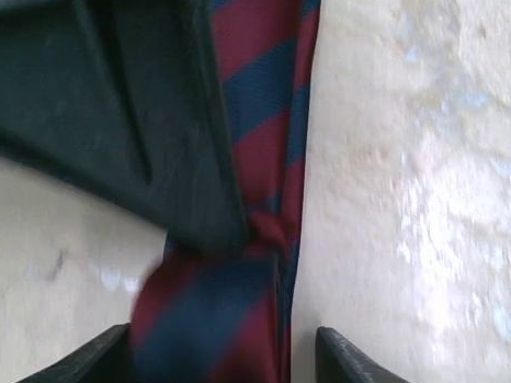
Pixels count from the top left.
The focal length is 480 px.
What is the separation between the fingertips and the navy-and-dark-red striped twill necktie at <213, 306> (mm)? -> approx. 28 mm
